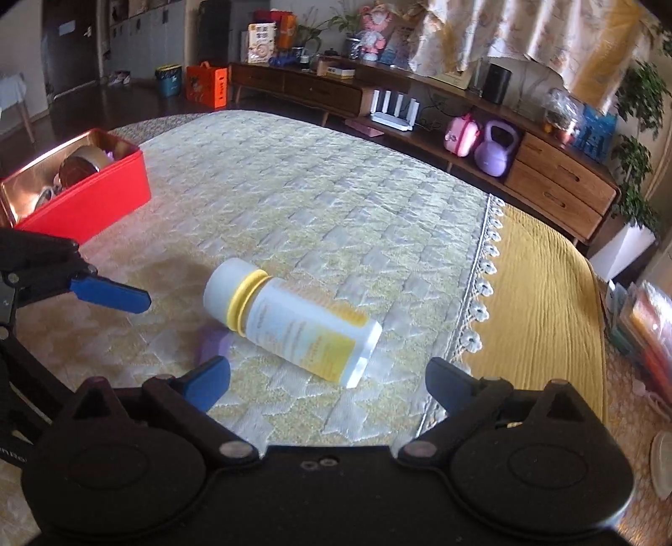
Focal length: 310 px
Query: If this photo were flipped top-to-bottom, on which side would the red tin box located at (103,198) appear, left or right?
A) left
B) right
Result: A
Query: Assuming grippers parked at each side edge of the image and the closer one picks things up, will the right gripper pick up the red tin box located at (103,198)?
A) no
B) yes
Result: A
